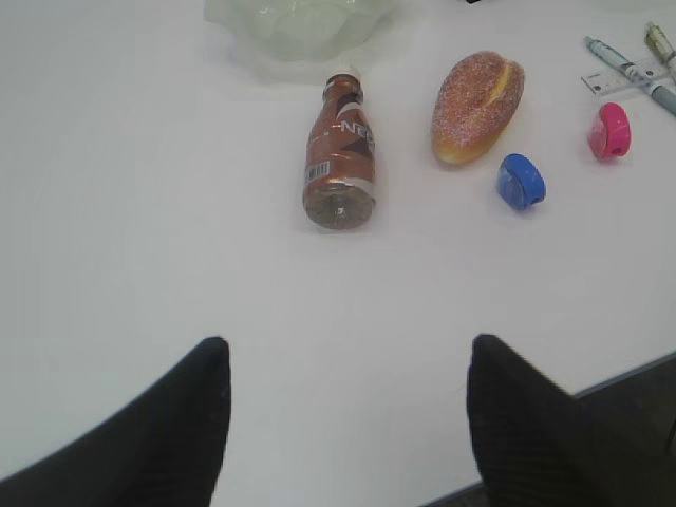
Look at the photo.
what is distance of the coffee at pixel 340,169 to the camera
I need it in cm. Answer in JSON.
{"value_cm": 39}
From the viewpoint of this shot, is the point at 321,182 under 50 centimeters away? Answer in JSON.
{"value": true}
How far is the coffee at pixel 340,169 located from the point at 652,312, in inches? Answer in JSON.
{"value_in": 9}
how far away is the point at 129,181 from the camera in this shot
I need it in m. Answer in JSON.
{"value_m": 0.50}
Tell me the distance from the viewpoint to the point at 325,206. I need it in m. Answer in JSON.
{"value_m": 0.40}
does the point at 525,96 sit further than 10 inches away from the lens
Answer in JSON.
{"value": true}
